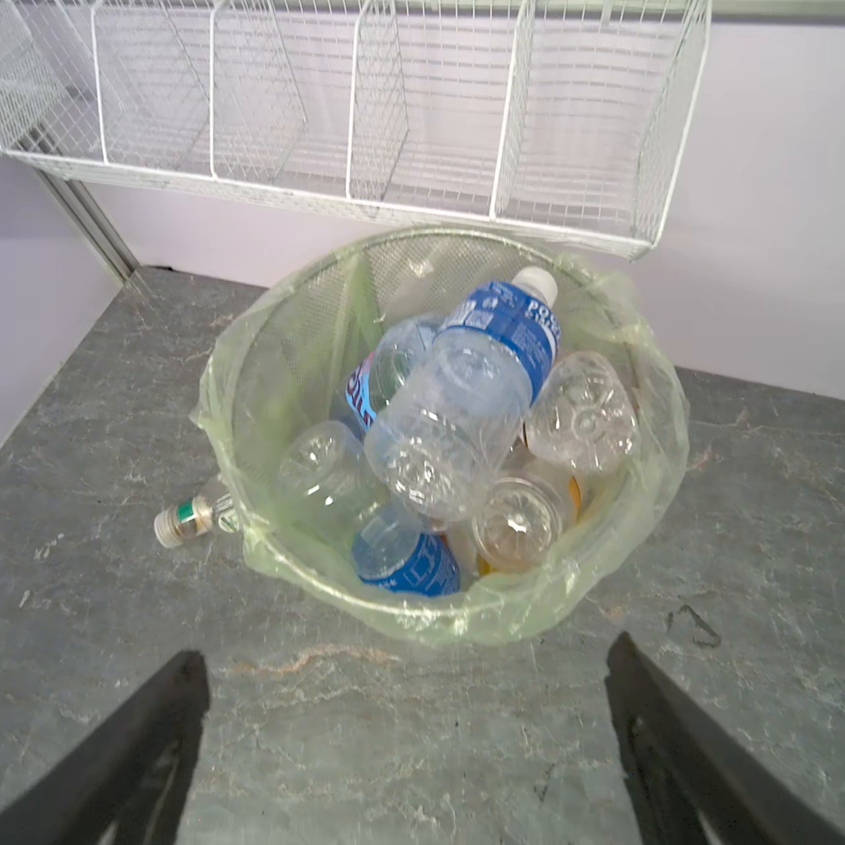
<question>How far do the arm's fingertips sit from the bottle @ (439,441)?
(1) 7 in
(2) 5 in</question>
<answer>2</answer>
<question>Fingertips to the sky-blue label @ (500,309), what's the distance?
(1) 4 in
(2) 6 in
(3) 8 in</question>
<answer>3</answer>
